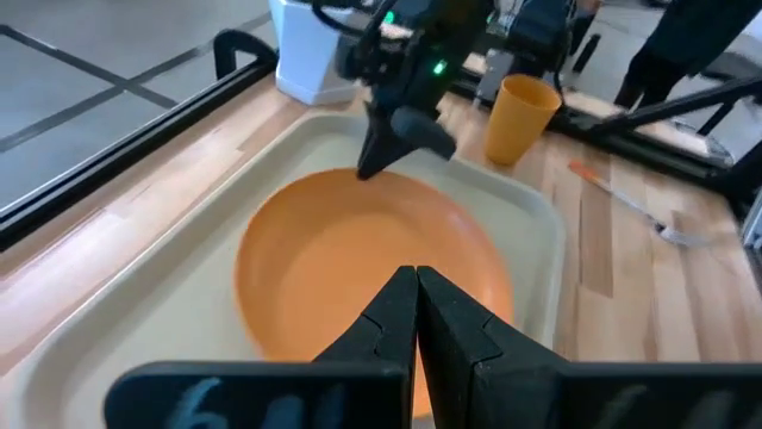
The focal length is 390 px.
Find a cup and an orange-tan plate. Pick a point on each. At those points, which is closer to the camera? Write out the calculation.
Cup: at (522, 119), depth: about 49.2 cm
Orange-tan plate: at (339, 228), depth: about 40.6 cm
Compare the depths: 40.6 < 49.2
Closer: orange-tan plate
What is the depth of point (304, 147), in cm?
49.5
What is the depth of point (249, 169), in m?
0.424
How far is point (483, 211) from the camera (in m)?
0.477
